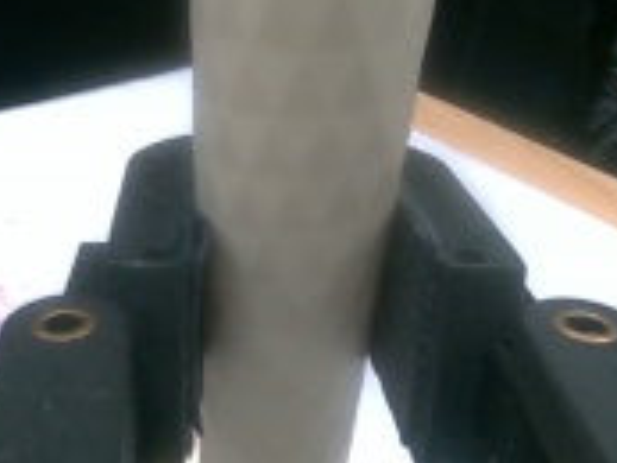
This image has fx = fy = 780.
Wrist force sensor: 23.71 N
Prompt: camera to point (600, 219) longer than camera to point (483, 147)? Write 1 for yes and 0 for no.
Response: 0

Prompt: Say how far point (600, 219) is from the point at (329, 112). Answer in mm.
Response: 416 mm

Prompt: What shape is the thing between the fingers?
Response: Long and roughly cylindrical, tapering downwards

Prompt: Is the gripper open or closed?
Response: The gripper is partly open, with its fingers closed around an object.

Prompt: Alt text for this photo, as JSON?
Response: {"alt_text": "A grey-beige object with a faint triangle pattern between two black gripper fingers, above a white surface."}

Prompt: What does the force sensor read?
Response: The wrist force sensor reads 23.71 N.

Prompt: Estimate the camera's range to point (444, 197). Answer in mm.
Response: 91 mm

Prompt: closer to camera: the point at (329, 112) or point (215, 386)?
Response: The point at (329, 112)

